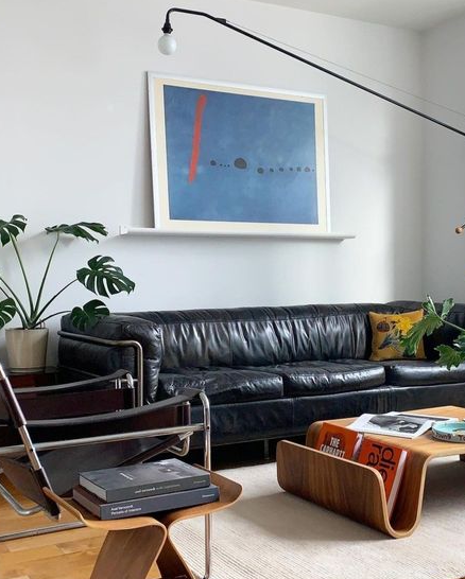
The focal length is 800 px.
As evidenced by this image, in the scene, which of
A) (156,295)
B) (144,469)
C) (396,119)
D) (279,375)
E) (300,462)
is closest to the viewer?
(144,469)

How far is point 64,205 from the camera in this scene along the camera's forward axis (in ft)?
15.5

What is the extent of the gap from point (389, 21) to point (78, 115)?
8.08 ft

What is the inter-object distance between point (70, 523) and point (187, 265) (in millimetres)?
2246

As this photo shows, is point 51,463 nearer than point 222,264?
Yes

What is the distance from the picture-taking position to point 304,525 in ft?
10.2

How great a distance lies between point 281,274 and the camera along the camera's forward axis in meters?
5.46

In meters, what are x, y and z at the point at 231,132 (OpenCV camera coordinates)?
(0.00, -1.01, 5.18)

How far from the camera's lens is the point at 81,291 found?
15.6 ft

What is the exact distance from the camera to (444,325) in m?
5.15

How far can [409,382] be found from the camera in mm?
4603

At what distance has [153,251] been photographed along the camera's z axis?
16.4 ft

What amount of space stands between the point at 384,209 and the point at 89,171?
2.26 meters

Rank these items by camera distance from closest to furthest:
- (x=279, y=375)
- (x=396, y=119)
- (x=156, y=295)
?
(x=279, y=375) < (x=156, y=295) < (x=396, y=119)

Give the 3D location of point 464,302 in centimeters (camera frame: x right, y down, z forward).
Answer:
(167, 10, 574)

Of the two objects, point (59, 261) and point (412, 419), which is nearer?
point (412, 419)

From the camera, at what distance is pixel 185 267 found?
16.8ft

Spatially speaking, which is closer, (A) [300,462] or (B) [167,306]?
(A) [300,462]

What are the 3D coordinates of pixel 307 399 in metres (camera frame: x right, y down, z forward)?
(0.40, 0.59, 4.29)

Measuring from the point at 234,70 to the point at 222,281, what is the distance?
1.38 metres

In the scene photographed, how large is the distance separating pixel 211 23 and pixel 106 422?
3473 mm

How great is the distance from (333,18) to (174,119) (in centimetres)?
151

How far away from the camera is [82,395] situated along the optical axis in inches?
116
